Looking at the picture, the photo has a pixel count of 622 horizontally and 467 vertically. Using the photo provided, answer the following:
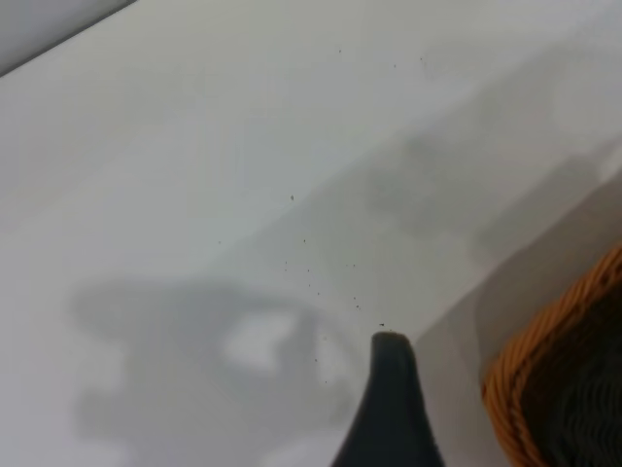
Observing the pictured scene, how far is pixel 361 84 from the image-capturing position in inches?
16.03

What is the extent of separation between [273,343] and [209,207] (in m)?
0.09

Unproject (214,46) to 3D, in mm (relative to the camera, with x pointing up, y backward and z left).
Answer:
(128, -393, 68)

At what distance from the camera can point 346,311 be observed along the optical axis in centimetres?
38.1

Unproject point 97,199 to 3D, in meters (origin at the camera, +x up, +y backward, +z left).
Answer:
(0.025, -0.363, 0.133)

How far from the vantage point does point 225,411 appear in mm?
358

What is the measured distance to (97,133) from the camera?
1.212 feet

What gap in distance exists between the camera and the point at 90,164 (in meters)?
0.36

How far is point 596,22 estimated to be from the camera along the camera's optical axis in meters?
0.45

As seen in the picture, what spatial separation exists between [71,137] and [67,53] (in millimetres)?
54

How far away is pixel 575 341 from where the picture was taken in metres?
0.36

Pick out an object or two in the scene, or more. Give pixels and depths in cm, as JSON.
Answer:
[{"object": "brown basket", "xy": [505, 390], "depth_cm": 34.2}]

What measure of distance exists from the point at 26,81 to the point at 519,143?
12.78 inches

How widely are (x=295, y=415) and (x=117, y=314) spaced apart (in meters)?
0.12

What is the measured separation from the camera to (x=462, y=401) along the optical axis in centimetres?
38.6

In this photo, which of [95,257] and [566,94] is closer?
[95,257]

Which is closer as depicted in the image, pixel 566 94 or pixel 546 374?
pixel 546 374
